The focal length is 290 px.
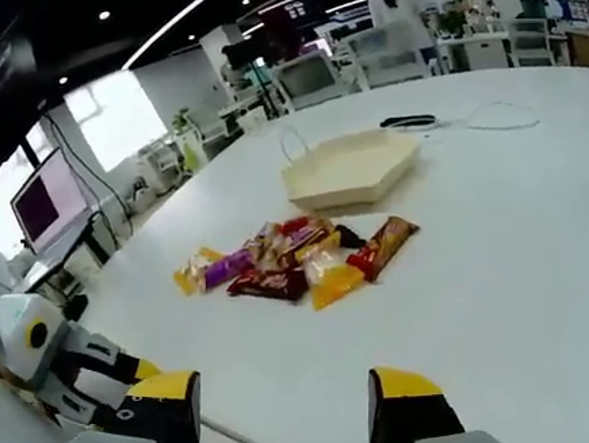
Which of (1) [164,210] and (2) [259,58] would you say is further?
(2) [259,58]

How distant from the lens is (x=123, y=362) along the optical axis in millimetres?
201

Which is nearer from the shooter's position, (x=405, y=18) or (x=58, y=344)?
(x=58, y=344)

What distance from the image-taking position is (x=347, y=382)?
0.172 meters

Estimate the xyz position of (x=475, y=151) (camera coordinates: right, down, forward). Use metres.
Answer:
(0.260, -0.105, 0.343)

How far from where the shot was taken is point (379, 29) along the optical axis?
1.399 m

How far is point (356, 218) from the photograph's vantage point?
0.330 m

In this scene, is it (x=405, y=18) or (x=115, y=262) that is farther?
(x=405, y=18)

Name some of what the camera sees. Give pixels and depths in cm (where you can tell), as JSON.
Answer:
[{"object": "container", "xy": [351, 168], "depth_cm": 43.8}, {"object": "table", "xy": [551, 256]}, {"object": "wrapped snacks", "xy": [294, 263], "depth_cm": 29.7}]

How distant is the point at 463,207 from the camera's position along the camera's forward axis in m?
0.265

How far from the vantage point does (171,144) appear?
4109 mm

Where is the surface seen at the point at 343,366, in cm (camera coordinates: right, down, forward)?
(3.6, 10.4, 18.5)

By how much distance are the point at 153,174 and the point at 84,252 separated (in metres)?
4.339

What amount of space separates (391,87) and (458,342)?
0.924m

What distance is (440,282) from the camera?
20.8 centimetres

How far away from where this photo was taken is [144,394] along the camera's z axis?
0.064 meters

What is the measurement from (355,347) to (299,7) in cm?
296.4

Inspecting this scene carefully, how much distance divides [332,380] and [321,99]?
6.683 ft
